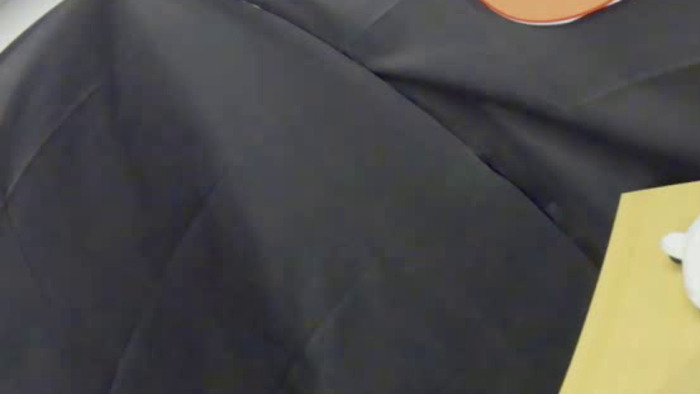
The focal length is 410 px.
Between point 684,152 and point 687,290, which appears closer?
point 687,290

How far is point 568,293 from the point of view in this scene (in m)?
0.88

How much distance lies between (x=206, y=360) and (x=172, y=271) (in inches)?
8.08

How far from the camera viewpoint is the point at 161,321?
0.70m

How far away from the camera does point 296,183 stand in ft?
2.60

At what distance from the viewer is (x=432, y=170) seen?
2.781ft

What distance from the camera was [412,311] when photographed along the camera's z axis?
81.0 cm

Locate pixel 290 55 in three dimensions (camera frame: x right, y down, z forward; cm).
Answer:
(-14.2, -35.1, 81.3)

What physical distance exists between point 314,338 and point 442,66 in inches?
26.33

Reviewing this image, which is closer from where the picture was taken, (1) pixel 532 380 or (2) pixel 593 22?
(2) pixel 593 22

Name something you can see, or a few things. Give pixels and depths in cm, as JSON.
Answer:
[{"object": "wooden table", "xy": [648, 349], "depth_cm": 38.9}]

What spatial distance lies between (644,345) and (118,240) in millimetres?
908

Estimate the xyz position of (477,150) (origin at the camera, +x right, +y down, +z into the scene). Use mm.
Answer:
(281, -131, 899)

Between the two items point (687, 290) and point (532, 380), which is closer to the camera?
point (687, 290)

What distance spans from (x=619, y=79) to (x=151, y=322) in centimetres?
96.3

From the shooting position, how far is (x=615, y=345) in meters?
0.44

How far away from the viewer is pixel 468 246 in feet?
2.77

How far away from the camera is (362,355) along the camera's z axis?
0.78 meters
